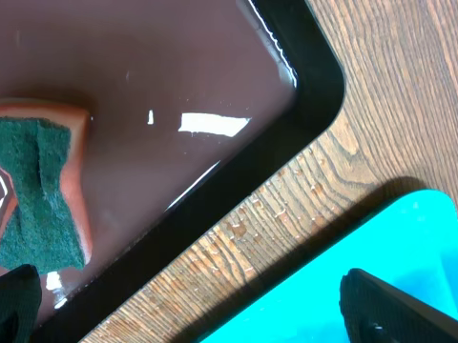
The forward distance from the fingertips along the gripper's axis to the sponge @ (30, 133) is 70 mm.
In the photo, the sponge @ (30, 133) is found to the left of the gripper.
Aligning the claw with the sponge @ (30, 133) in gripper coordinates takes 76 mm to the left and 24 mm up.
